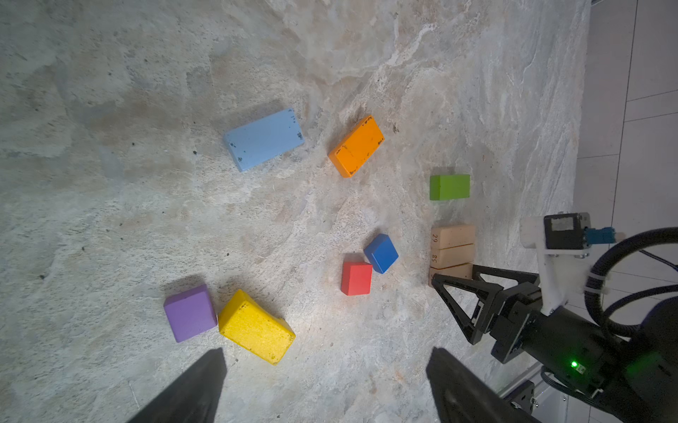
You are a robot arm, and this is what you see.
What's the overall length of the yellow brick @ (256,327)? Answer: 6.3 centimeters.
